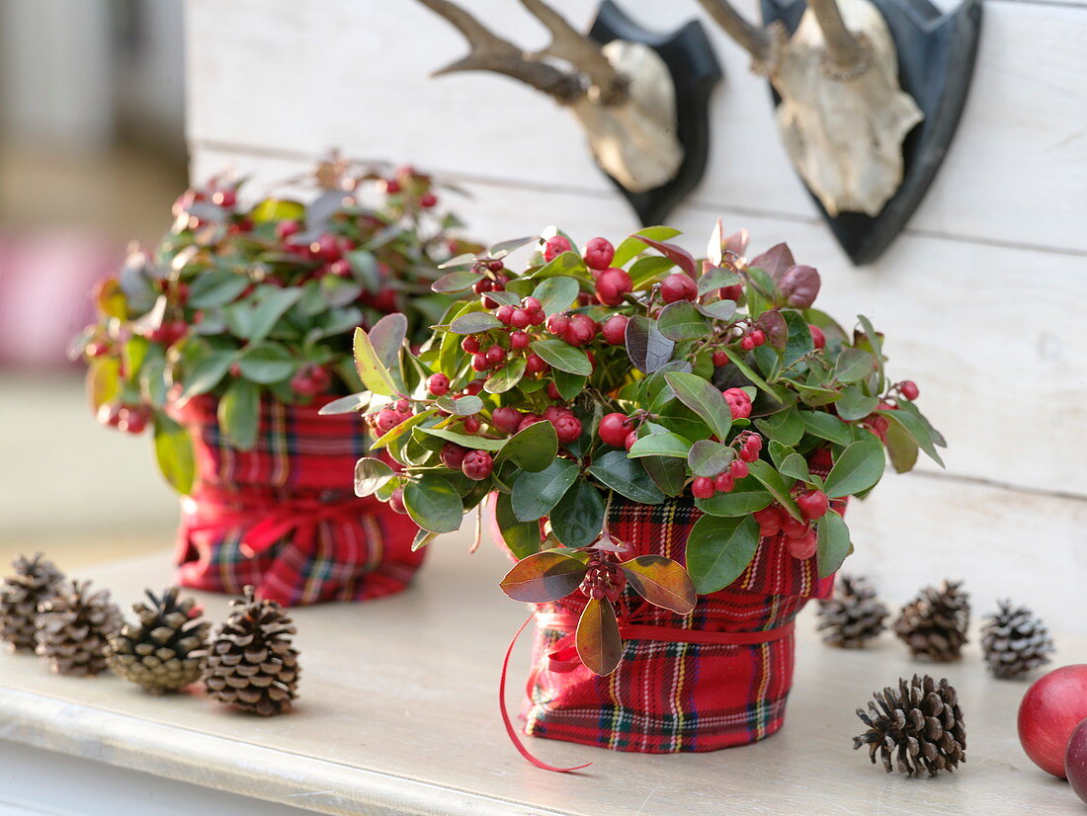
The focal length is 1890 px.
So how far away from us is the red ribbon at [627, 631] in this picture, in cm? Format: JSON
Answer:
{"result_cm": 71.5}
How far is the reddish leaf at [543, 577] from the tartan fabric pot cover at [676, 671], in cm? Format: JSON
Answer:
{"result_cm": 8.4}
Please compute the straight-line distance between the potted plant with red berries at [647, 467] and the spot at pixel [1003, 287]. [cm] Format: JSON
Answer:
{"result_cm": 32.8}
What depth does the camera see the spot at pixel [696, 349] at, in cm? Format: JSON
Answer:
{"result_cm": 70.1}
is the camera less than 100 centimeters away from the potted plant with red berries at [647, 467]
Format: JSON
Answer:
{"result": true}
